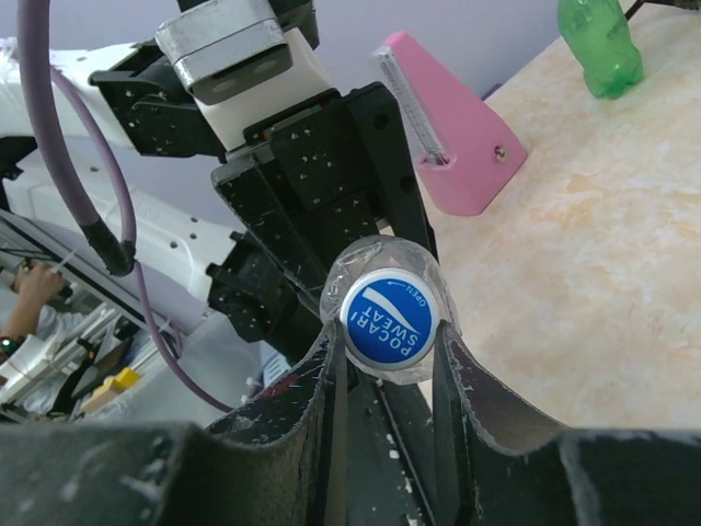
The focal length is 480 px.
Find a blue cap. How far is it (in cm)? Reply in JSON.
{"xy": [390, 317], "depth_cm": 13.7}
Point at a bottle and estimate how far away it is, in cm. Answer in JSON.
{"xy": [612, 63], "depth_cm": 50.6}
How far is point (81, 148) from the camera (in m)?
0.436
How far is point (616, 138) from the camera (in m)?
0.485
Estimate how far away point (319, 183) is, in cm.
23.7
